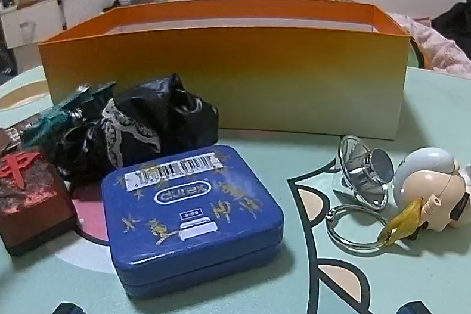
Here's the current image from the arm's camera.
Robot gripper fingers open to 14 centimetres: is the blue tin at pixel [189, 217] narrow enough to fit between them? yes
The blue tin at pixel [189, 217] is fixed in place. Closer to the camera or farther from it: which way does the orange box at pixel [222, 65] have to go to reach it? closer
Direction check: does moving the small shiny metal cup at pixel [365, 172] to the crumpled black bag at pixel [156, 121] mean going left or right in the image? left
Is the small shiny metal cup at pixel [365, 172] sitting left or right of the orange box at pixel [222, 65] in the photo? right
